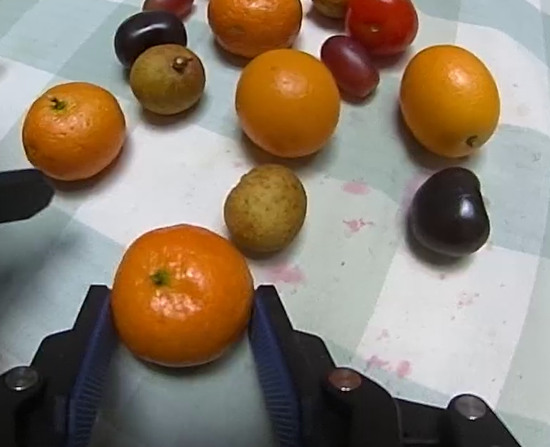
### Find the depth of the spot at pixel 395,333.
0.133 metres

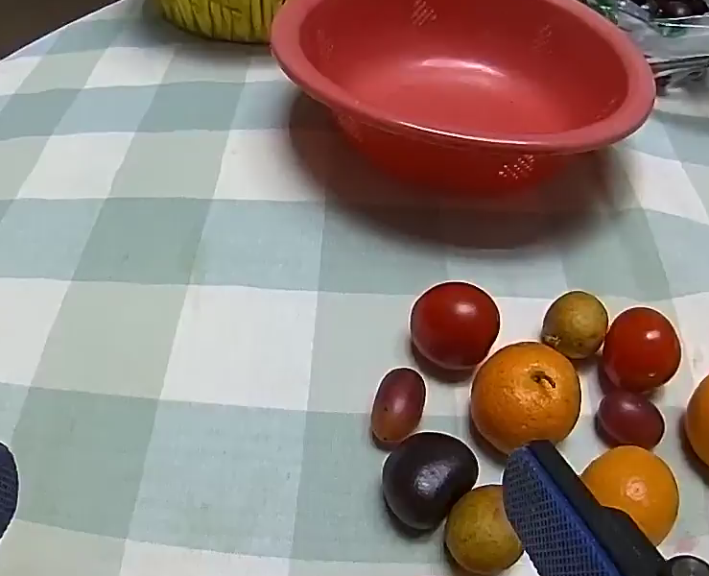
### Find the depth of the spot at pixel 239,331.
0.227 metres

